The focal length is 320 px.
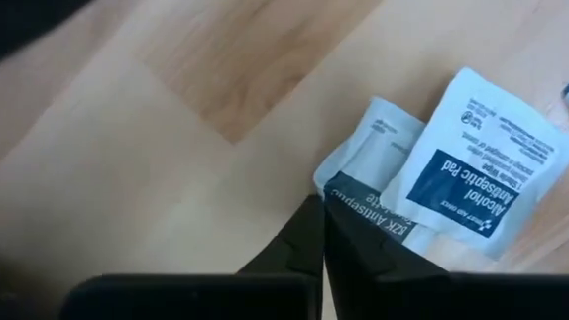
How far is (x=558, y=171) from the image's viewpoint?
107 mm

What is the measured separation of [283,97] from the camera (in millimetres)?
90

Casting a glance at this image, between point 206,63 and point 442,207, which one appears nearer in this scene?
point 206,63

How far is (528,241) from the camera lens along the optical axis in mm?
117

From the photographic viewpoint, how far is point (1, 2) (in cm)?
7.5

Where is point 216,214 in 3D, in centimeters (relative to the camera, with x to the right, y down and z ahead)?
(-2.1, 1.7, 9.9)

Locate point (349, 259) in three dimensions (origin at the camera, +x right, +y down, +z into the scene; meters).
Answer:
(0.015, 0.022, 0.072)

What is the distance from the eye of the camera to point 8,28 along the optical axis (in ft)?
0.253

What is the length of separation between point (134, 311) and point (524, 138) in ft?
0.386

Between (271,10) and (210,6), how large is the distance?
1.5cm

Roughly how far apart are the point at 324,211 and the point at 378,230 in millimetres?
18

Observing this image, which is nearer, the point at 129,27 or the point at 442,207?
the point at 129,27

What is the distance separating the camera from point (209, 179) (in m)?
0.095

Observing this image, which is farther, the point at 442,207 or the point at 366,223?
the point at 442,207

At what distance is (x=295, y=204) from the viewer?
0.331ft

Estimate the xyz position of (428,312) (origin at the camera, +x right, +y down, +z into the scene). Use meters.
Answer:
(0.018, 0.019, 0.039)

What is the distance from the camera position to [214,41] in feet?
0.272

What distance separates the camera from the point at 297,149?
3.74 inches

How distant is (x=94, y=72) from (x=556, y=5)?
0.129 m

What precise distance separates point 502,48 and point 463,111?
21mm

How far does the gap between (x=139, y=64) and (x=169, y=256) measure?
0.190 ft
